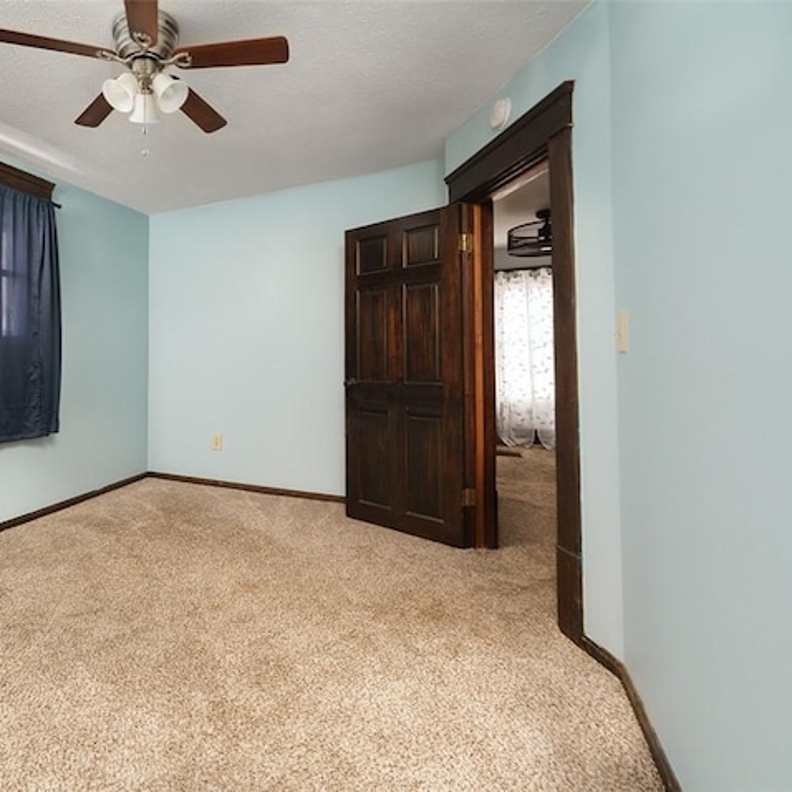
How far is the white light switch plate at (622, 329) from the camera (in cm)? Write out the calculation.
Edges: (622, 310), (622, 353)
True size ≈ 13.3 cm
Size in pixels = 353 − 310 = 43 px
Focal length ≈ 450 px
Depth = focal length × true size ÷ size in pixels = 450 × 13.3 ÷ 43 = 139.2 cm
